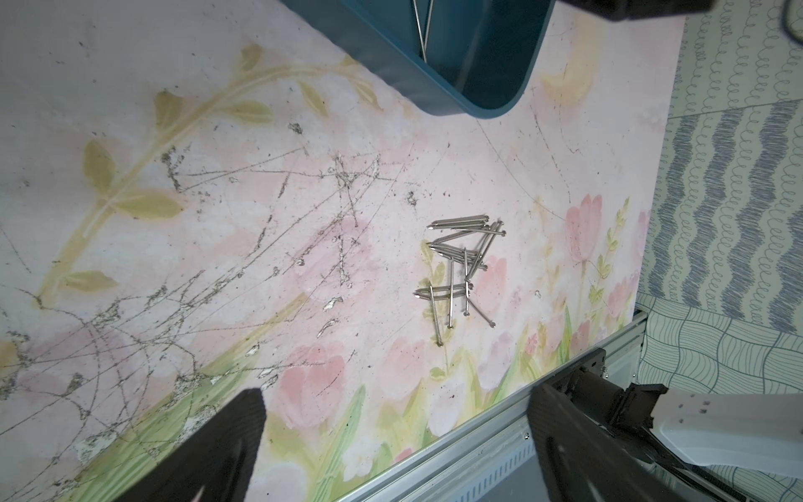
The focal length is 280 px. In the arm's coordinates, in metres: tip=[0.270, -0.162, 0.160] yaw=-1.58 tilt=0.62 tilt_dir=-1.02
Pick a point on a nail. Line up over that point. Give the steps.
Nail: pixel (439, 340)
Where the gripper would land: (298, 288)
Gap right in the picture ≈ 0.143 m
Gap up in the picture ≈ -0.078 m
Picture right, in the arm's axes = (cos(yaw), sin(yaw)) = (cos(-1.58), sin(-1.58)) = (-0.009, -1.000)
Picture up, in the arm's axes = (-sin(yaw), cos(yaw)) = (1.000, -0.009)
Move = gap right × picture right + gap up × picture up = 0.143 × (-0.009, -1.000) + (-0.078) × (1.000, -0.009) = (-0.079, -0.142) m
Target = tip + move = (0.270, -0.162) + (-0.079, -0.142) = (0.191, -0.304) m
Length of the move = √((-0.079)² + (-0.142)²) = 0.162 m
Lined up before moving (within 0.02 m)? 0.162 ≥ 0.02, so no
